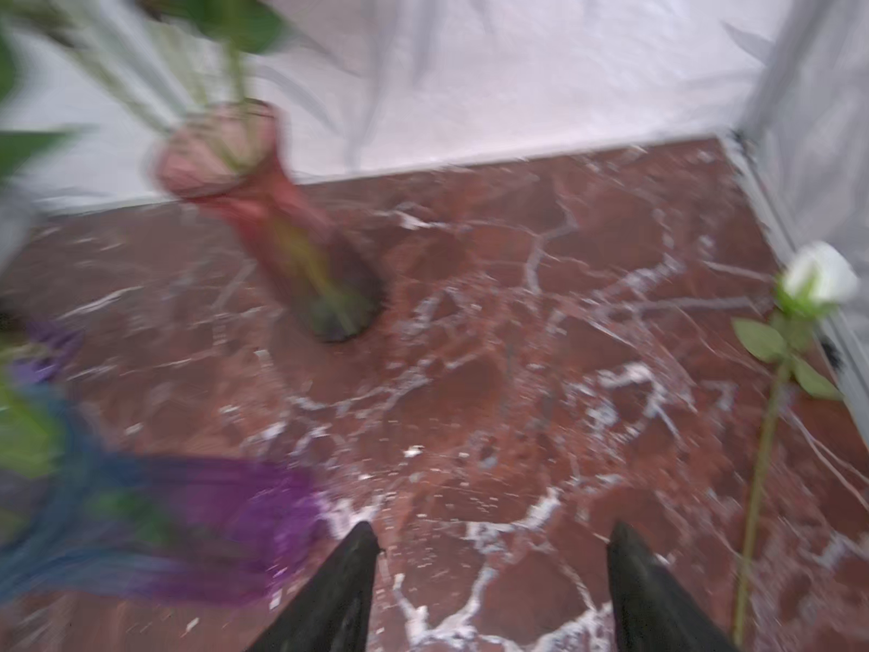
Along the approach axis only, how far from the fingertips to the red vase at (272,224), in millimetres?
243 millimetres

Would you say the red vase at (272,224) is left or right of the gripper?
left

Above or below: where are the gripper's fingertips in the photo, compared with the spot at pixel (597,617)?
above

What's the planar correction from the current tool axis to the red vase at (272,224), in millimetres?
left 181 millimetres; up 24 millimetres

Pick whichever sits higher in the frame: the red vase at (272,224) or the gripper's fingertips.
the red vase at (272,224)

